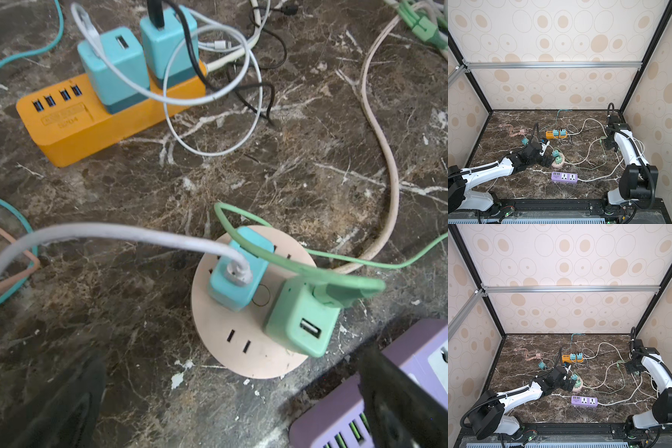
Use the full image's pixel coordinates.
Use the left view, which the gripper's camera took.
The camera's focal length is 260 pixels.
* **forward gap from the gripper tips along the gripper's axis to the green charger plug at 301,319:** 4.3 centimeters
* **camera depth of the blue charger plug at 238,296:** 14.1 centimeters
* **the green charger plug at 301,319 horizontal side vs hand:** Right
